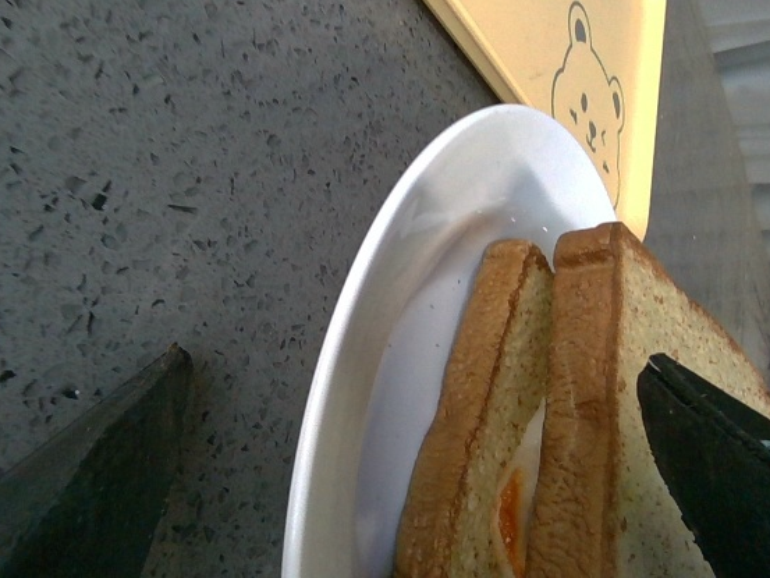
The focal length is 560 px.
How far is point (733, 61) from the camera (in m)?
0.626
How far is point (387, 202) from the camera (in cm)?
10.6
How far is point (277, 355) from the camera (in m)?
0.123
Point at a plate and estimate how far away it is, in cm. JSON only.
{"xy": [506, 173], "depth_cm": 15.3}
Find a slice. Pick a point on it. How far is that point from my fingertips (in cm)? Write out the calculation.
Where the fingertips would meet: at (410, 367), depth ≈ 10.2 cm
Slice: at (496, 369), depth ≈ 15.7 cm
Ahead = object depth - fingertip depth = 15.7 - 10.2 = 5.5 cm
Right of the fingertips ≈ 2.9 cm
Down from the fingertips ≈ 1.2 cm
Total distance = √(ahead² + right² + down²) = √(5.5² + 2.9² + 1.2²) = 6.3 cm
